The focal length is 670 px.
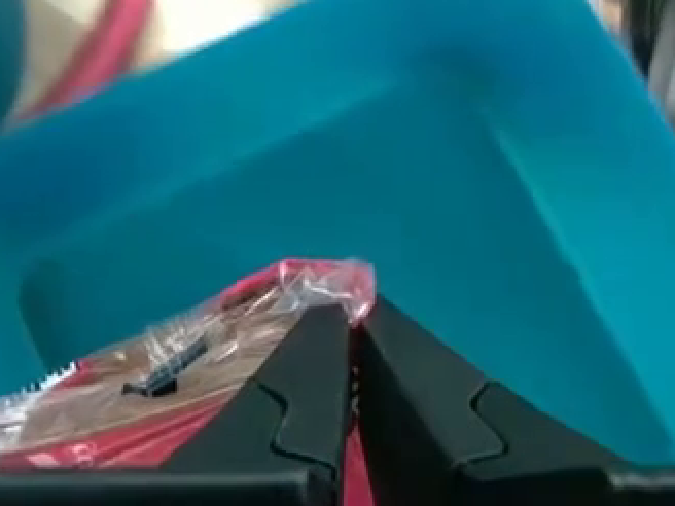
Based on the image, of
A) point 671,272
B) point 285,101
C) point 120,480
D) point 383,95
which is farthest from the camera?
point 383,95

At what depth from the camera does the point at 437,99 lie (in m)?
0.233

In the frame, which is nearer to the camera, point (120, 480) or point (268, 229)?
point (120, 480)

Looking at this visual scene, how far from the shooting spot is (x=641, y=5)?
22.1 centimetres

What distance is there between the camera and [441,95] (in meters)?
0.232

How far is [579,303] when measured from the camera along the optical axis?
225mm

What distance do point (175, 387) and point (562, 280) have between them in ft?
0.503

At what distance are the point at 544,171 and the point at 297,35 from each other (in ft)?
0.291

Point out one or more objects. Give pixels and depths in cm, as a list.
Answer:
- packet [138, 375]: 11.6 cm
- bin [470, 120]: 23.1 cm

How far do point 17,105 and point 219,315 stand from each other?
0.136 metres

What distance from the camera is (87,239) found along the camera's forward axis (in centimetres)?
21.9

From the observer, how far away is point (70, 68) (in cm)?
21.4

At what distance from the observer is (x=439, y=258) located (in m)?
0.228

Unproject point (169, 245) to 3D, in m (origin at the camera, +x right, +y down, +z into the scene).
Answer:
(-0.056, -0.003, 0.221)

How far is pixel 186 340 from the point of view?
0.381 ft

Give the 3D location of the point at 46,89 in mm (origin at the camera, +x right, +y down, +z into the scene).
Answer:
(-95, -54, 211)

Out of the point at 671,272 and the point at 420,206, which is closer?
the point at 671,272

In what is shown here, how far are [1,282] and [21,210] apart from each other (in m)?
0.028
